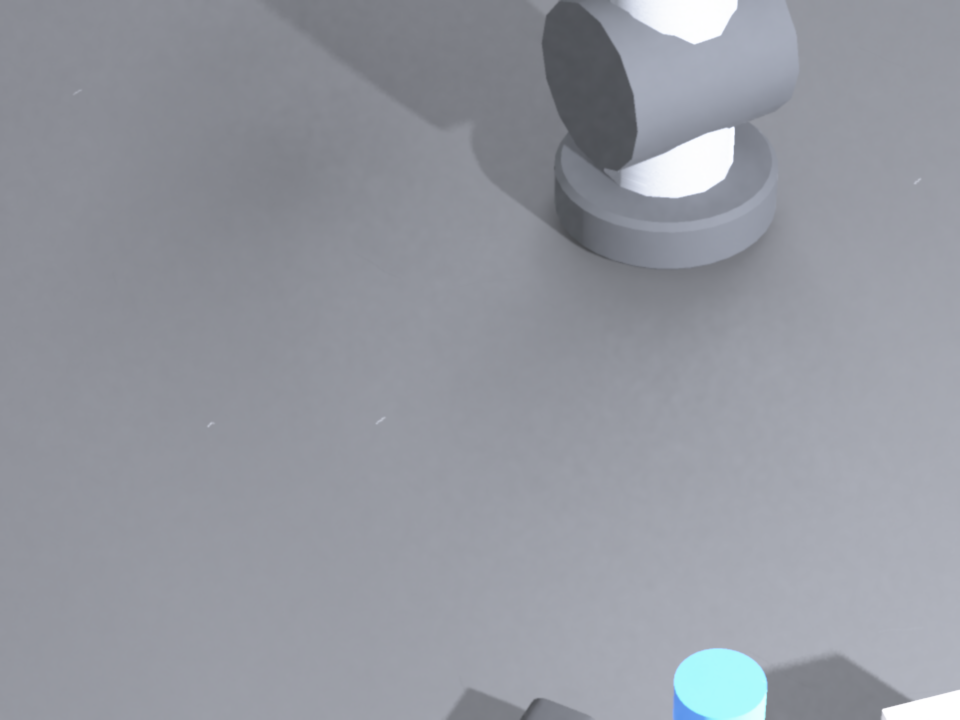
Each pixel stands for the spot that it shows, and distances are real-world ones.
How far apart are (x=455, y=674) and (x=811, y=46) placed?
59.0 cm

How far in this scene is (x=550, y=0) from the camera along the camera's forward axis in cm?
165.6

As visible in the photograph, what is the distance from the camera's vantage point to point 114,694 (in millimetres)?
1196

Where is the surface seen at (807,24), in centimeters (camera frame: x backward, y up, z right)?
(-162.6, 22.4, 21.8)

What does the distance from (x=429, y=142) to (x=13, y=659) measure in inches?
18.69

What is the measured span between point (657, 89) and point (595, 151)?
0.242 feet

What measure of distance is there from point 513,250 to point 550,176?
0.076m

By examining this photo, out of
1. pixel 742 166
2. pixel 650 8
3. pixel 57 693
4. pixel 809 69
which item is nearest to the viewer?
pixel 57 693

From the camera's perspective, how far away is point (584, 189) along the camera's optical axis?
1437 millimetres

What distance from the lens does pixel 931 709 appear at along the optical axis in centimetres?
110.6

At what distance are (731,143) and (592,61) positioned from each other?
0.375 feet

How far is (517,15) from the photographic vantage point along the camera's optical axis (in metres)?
1.643

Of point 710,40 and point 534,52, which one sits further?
point 534,52

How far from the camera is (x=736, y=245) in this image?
4.702 feet

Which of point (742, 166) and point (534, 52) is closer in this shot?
point (742, 166)

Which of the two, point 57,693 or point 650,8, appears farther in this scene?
point 650,8

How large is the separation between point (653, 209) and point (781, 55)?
0.116 m

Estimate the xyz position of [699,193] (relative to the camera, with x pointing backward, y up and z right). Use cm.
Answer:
(-143.2, 9.8, 12.9)

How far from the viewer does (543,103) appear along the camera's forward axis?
1.565 meters

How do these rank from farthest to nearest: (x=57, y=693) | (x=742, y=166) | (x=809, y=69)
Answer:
(x=809, y=69)
(x=742, y=166)
(x=57, y=693)

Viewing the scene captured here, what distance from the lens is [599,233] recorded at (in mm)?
1430

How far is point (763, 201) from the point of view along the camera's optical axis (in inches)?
56.41

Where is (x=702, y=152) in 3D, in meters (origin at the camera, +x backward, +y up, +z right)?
(-1.414, 0.120, 0.129)
